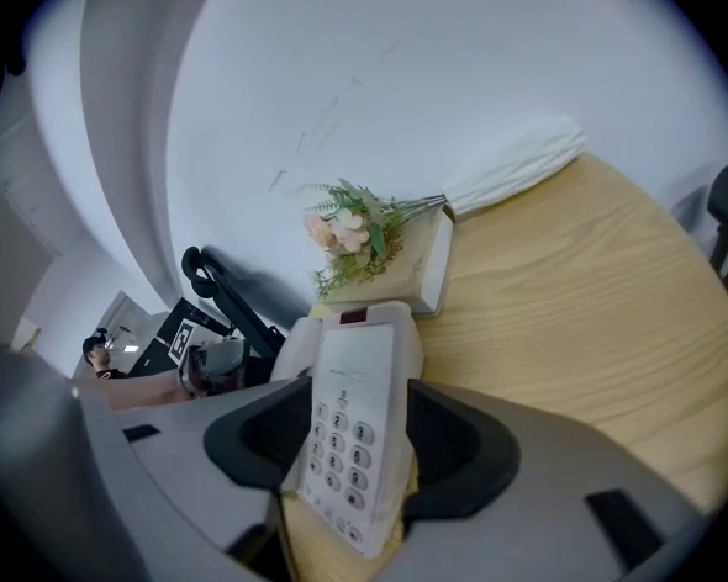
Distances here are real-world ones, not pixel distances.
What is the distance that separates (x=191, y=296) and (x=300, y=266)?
1.546 meters

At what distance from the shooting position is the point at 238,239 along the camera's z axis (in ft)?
1.709

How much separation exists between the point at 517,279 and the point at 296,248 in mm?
482

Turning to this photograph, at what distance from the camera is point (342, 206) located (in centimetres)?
22.5

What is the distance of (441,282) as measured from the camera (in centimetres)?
20.6

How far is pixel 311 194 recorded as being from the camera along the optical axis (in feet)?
1.133

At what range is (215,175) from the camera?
1.128 feet

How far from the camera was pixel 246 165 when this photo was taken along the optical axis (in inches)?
12.39

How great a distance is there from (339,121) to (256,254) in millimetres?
480

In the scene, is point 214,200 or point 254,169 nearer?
point 254,169

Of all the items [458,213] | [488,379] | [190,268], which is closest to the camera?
[488,379]

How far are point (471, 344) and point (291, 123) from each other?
405 mm

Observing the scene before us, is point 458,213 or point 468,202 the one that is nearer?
point 468,202

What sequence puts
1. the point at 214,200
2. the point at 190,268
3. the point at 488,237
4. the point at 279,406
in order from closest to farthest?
the point at 279,406, the point at 488,237, the point at 214,200, the point at 190,268

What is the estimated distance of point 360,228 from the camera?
21.4 centimetres

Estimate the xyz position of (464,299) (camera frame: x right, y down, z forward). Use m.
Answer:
(0.107, 0.008, 0.185)

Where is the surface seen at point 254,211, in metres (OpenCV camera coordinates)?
(-0.277, -0.202, 0.413)

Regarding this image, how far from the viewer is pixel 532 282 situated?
0.140 m

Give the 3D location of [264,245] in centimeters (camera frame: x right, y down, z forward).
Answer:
(-29.6, -13.5, 51.1)

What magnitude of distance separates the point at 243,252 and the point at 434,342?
0.644 m

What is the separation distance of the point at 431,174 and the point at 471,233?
0.389 feet

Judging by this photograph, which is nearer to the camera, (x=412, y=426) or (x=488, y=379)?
(x=412, y=426)

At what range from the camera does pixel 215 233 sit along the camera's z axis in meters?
0.528
